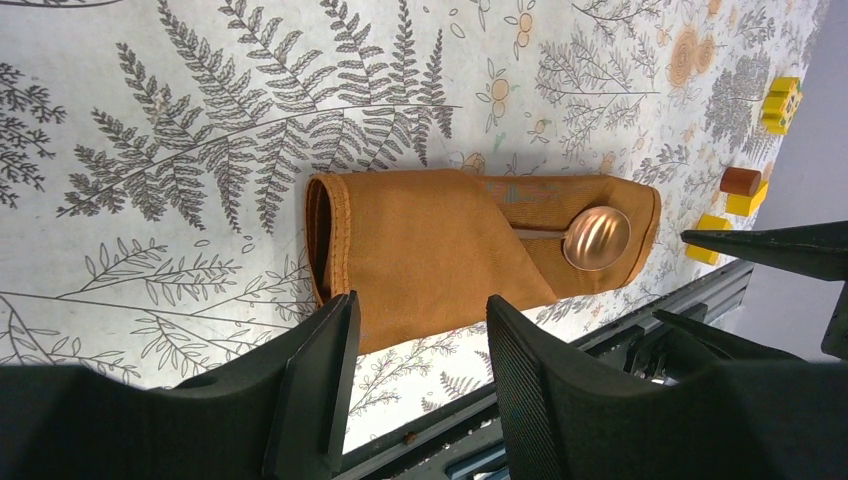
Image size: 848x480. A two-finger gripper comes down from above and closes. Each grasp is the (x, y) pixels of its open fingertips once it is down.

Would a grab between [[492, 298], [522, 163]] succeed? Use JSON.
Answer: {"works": true}

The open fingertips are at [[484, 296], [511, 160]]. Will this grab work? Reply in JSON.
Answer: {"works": true}

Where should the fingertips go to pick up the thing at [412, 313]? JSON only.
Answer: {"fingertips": [[495, 303], [526, 160]]}

